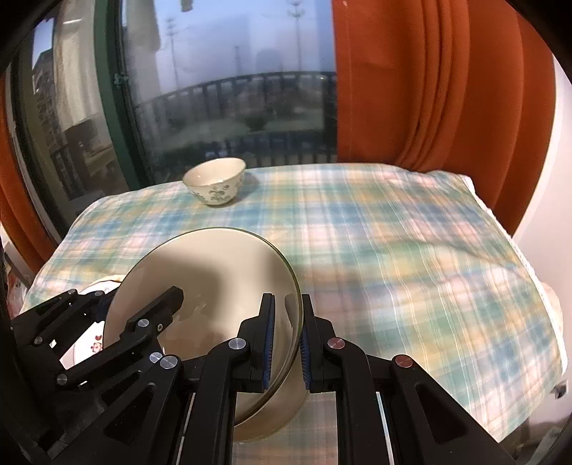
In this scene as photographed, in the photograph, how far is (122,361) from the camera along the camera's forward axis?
7.2cm

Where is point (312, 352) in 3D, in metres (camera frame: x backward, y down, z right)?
(-0.076, 0.040, 0.011)

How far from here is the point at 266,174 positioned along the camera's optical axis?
0.485 metres

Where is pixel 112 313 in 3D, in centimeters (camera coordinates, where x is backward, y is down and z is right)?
(-10.3, 4.3, -10.8)

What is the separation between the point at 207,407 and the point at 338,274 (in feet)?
0.827

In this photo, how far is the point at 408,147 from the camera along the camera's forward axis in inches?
16.46

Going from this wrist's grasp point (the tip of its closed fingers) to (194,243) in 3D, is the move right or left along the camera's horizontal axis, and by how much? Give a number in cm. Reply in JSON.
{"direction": "left", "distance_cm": 5.9}

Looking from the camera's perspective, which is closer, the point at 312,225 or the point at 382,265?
the point at 382,265

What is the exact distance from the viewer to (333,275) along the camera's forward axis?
0.281 meters

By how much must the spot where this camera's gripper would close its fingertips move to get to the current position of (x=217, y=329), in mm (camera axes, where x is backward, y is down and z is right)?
(-15, 23, -48)

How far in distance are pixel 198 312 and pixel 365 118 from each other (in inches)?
20.25

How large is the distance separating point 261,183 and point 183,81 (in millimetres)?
446

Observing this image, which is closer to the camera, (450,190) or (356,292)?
(356,292)

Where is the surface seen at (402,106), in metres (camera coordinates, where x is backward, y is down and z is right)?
(-0.367, -0.308, 0.263)

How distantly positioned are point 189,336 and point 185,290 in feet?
0.116

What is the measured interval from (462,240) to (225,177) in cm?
48.1

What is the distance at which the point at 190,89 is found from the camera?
50.2 centimetres

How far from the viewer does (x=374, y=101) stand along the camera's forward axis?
39.1 centimetres

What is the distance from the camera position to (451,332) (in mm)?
197

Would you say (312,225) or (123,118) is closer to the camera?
(312,225)

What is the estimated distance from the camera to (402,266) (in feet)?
0.908

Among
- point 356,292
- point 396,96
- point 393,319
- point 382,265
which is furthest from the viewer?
point 396,96

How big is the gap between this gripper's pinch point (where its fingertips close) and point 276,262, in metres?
0.031

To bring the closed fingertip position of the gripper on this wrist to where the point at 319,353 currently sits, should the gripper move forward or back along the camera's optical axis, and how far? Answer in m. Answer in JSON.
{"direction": "back", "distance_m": 0.054}

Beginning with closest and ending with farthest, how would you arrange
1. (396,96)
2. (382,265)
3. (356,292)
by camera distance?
1. (356,292)
2. (382,265)
3. (396,96)

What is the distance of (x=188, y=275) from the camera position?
14.0cm

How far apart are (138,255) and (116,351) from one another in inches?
12.34
